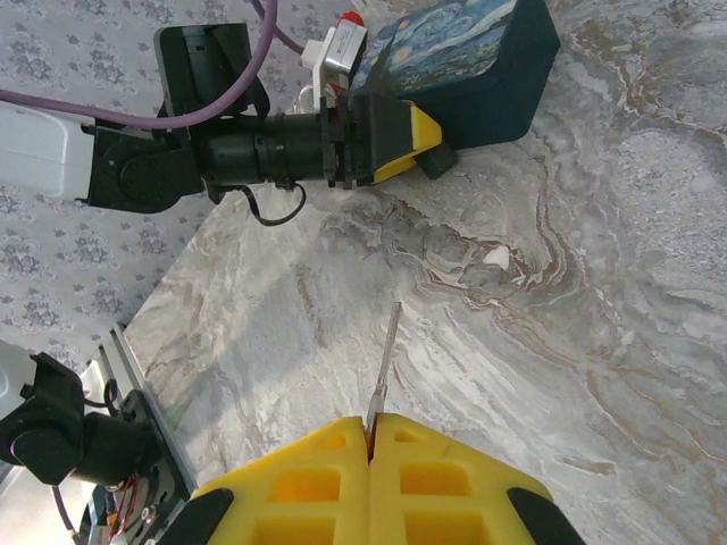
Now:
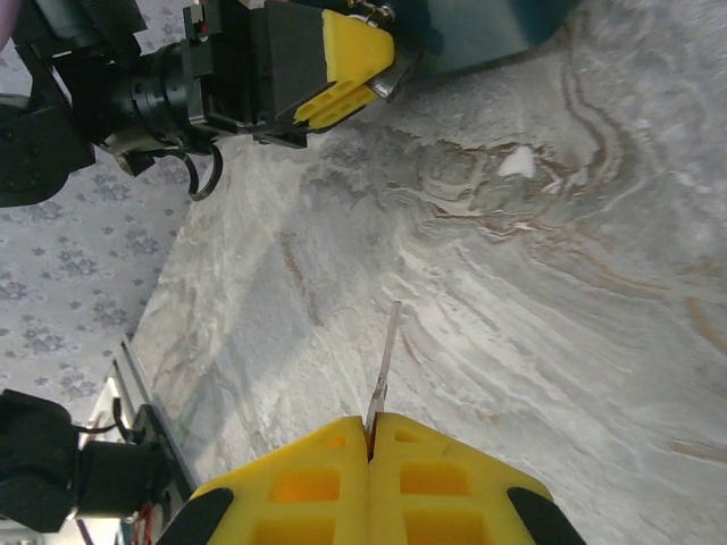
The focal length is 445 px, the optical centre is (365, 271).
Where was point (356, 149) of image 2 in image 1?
[374, 212]
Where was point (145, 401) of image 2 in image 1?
[136, 387]
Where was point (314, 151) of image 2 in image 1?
[336, 204]
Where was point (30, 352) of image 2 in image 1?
[26, 323]
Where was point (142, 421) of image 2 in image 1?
[132, 404]
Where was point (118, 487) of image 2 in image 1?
[112, 457]
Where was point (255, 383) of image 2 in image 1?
[256, 384]
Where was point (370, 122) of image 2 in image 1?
[390, 194]
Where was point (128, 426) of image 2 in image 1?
[117, 407]
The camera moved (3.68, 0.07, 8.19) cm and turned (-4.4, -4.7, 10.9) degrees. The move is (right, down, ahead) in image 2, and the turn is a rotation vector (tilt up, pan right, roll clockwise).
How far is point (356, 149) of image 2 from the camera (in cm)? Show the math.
Match in image 1: (374, 212)
Lens distortion: small
Corrected for the turn = (374, 212) rotated by (4.4, 4.7, -10.9) degrees = (396, 173)
Disparity in x = 396 - 356 = 40 px
Pixels from centre = 396 - 365 = 31 px
Depth = (focal length × move right - pixels from centre × move ahead) / disparity = (445 × 3.68 - 31 × 8.19) / 40 = (1637.6 - 253.89) / 40 = 1383.71 / 40 = 34.6 cm
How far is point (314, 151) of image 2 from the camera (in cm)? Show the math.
Match in image 1: (336, 204)
Lens distortion: small
Corrected for the turn = (336, 204) rotated by (4.4, 4.7, -10.9) degrees = (357, 172)
Disparity in x = 357 - 314 = 43 px
Pixels from centre = 357 - 365 = -8 px
Depth = (focal length × move right - pixels from centre × move ahead) / disparity = (445 × 3.68 - (-8) × 8.19) / 43 = (1637.6 - (-65.52)) / 43 = 1703.12 / 43 = 39.6 cm
